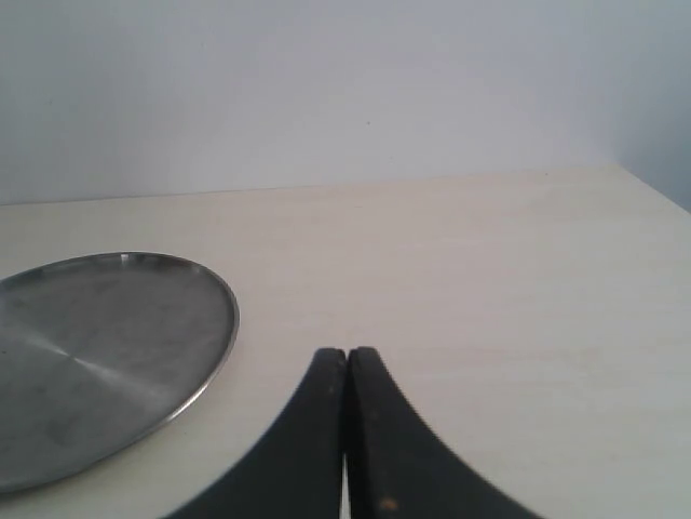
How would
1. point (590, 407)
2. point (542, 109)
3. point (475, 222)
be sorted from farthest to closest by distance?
1. point (542, 109)
2. point (475, 222)
3. point (590, 407)

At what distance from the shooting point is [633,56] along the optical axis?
2.227 ft

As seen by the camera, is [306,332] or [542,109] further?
[542,109]

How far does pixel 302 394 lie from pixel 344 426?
0.013m

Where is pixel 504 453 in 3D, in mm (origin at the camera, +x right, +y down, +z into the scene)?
(104, 138, 346)

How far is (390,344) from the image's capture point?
44.1cm

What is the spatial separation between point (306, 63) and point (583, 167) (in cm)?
41.6

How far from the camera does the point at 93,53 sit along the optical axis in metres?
0.646

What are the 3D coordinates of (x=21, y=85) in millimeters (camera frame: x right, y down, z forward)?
(-395, -188, 659)

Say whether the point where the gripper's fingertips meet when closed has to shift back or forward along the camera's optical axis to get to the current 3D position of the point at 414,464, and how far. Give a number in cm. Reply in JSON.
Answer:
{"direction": "back", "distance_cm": 4.7}

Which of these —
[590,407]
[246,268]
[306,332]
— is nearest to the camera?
[590,407]

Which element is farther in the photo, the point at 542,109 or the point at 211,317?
the point at 542,109

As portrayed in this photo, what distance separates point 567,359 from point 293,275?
0.855 feet

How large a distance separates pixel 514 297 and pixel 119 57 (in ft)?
1.747

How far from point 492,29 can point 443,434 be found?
0.498 meters

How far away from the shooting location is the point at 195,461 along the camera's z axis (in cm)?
34.8

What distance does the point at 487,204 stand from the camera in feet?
2.179

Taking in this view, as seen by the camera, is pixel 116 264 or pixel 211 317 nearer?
pixel 211 317

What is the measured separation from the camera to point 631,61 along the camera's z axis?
68.2 cm

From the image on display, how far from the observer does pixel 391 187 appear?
2.372 feet

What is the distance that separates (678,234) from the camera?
1.942 ft

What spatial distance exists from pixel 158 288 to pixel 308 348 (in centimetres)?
18.9

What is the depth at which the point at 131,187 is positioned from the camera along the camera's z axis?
2.441 ft

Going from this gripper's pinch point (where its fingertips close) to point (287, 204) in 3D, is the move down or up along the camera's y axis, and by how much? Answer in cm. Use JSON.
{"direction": "up", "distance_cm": 7.7}

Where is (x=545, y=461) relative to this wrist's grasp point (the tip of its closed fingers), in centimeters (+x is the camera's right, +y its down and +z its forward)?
(12.7, 10.7, 22.1)

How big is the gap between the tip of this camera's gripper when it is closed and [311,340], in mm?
333

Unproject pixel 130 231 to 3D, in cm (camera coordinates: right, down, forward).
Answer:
(-25.3, -0.8, 63.5)
